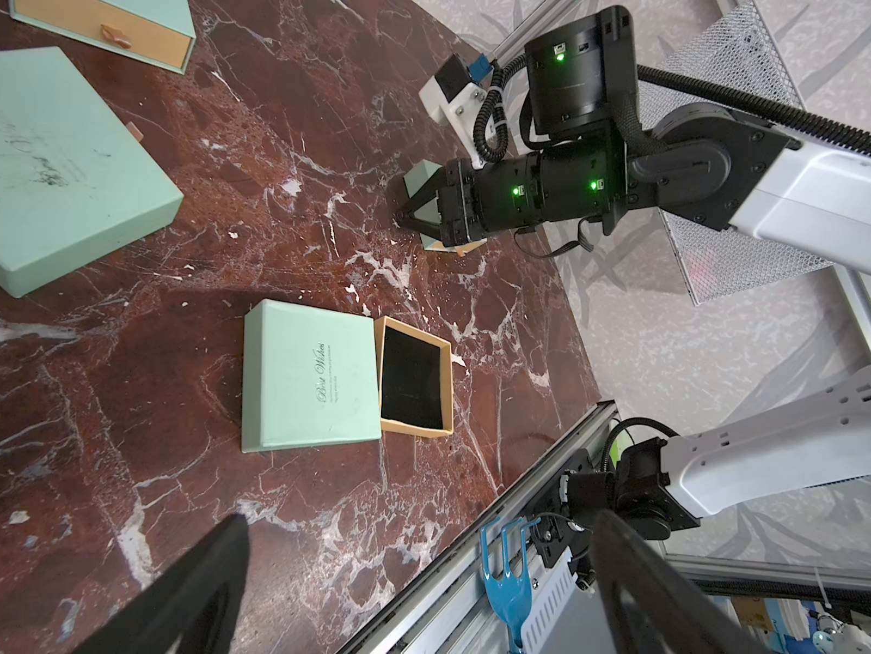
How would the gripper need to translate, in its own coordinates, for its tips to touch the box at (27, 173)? 190 mm left, 70 mm up and 128 mm forward to get there.
